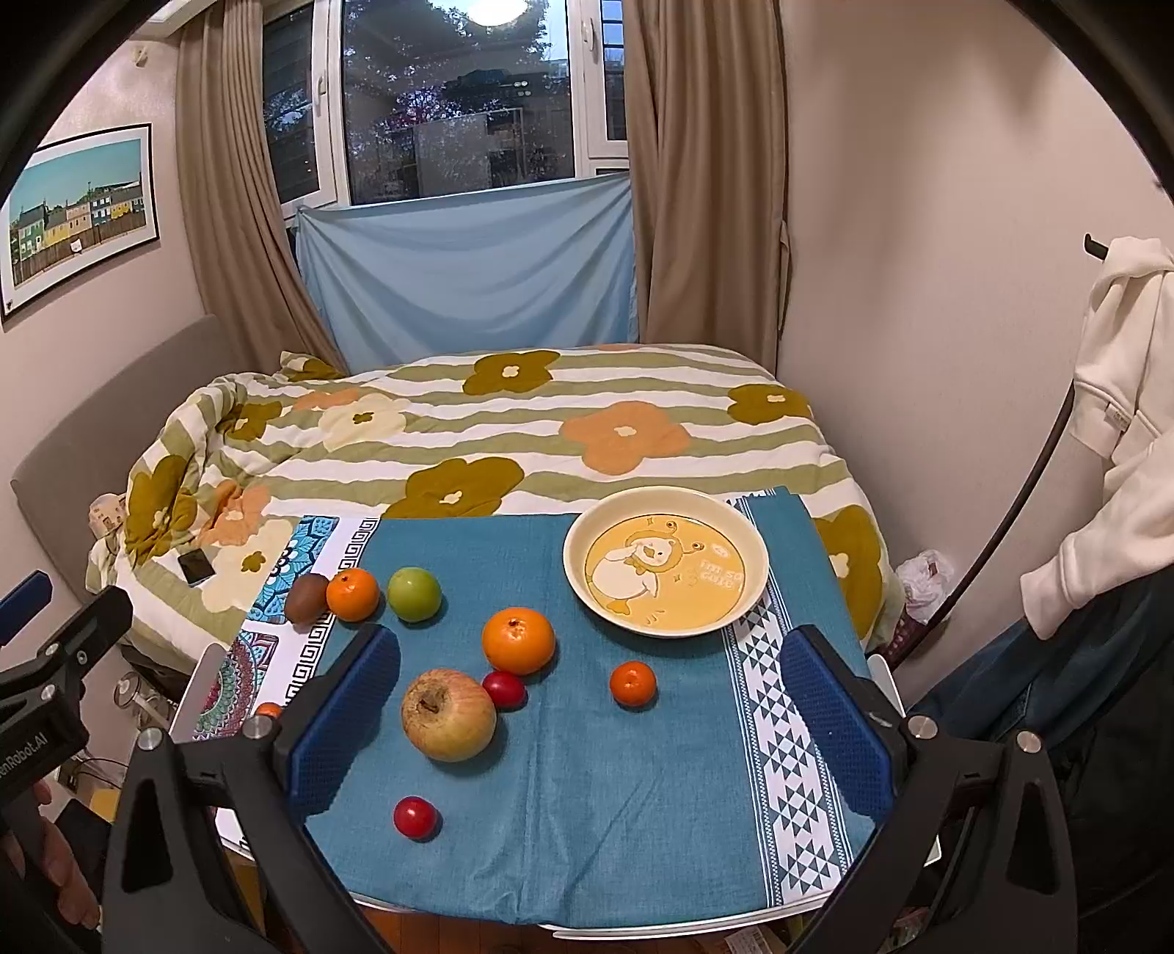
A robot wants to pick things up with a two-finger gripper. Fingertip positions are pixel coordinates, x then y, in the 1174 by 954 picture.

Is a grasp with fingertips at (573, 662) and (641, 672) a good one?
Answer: No

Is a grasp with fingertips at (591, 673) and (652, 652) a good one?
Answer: No

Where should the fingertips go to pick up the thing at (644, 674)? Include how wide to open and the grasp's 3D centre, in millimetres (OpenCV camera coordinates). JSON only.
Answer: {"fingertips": [[597, 688], [667, 693]], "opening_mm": 57, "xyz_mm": [33, 154, 340]}

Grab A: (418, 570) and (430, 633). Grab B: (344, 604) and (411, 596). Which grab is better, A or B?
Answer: A

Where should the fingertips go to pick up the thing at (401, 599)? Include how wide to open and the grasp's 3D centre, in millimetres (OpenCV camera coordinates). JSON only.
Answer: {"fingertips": [[376, 614], [456, 583]], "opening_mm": 88, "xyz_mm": [-171, 96, 411]}

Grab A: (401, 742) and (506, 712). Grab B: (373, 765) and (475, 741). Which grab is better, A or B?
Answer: A

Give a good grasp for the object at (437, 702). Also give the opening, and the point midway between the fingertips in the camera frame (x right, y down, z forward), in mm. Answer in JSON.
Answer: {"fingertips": [[403, 750], [497, 688]], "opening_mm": 90, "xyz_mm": [-105, 164, 297]}

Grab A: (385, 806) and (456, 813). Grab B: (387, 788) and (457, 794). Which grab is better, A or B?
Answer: A

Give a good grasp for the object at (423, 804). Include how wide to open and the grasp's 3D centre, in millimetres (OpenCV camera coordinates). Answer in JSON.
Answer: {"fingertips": [[402, 849], [435, 791]], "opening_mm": 57, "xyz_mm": [-126, 234, 251]}

